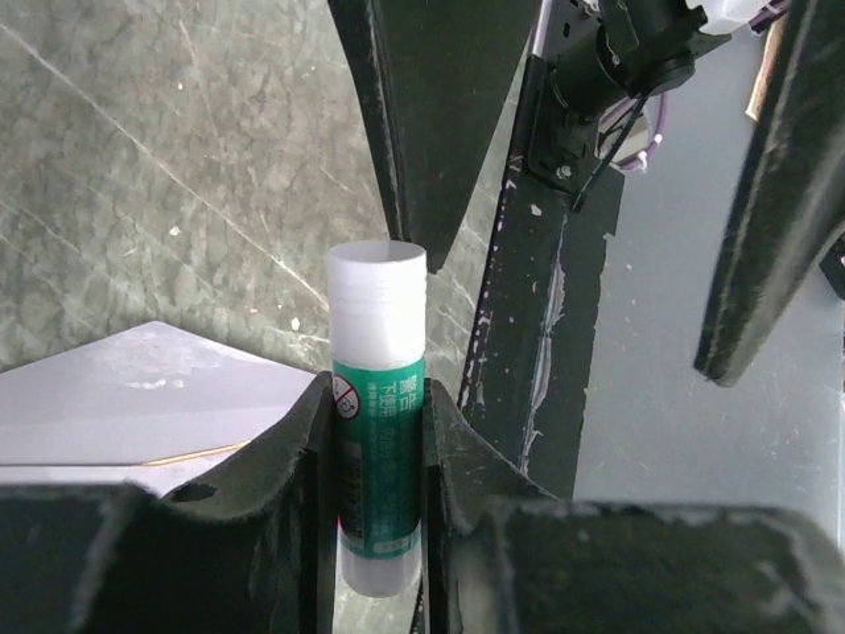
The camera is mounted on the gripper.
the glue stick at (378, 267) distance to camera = 10.2 cm
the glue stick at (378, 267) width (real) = 1.7 cm
